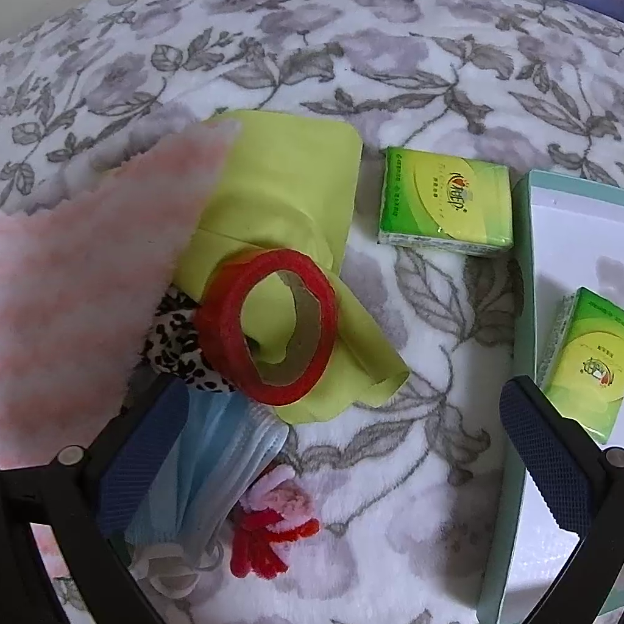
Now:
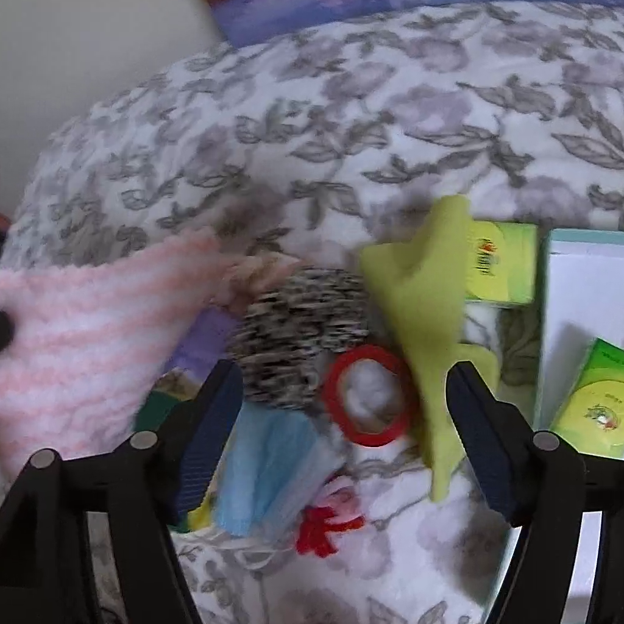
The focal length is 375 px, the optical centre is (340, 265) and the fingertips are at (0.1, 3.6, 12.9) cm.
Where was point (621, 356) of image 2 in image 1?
[608, 307]
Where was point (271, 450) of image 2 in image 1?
[192, 441]
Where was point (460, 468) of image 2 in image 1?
[432, 448]
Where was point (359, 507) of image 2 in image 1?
[309, 507]
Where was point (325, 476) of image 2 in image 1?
[259, 466]
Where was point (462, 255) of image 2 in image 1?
[431, 188]
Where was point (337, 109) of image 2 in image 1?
[275, 42]
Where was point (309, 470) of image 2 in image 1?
[239, 463]
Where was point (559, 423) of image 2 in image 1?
[554, 380]
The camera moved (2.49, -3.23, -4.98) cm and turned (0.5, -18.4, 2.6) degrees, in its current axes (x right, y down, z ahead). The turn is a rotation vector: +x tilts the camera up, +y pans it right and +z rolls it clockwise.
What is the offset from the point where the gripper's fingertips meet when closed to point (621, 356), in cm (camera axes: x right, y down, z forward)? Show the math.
In image 1: (608, 307)
Lens distortion: large, but it mostly cancels out here
Without the rotation = (608, 307) rotated by (-0.5, 18.4, -2.6) degrees = (859, 307)
Shift in x = 859 - 621 = 238 px
Pixels from centre = 859 - 340 = 519 px
Depth = (focal length × move right - pixels from centre × move ahead) / shift = (375 × 2.49 - 519 × (-4.98)) / 238 = (933.75 - (-2584.62)) / 238 = 3518.37 / 238 = 14.8 cm
Right of the camera ≈ 14.4 cm
Down from the camera ≈ 4.6 cm
Offset = (right, down, depth) - fingertips = (14.4, 4.6, 14.8) - (0.1, 3.6, 12.9) = (14.3, 1.0, 1.9) cm
Between the fingers? no
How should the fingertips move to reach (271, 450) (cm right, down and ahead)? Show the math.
In image 1: (192, 441)
Lens distortion: too large to triangulate
Depth by eye ≈ 18.7 cm
Right of the camera ≈ -3.8 cm
Down from the camera ≈ 10.2 cm
Offset = (right, down, depth) - fingertips = (-3.8, 10.2, 18.7) - (0.1, 3.6, 12.9) = (-3.9, 6.6, 5.8) cm
Between the fingers? no
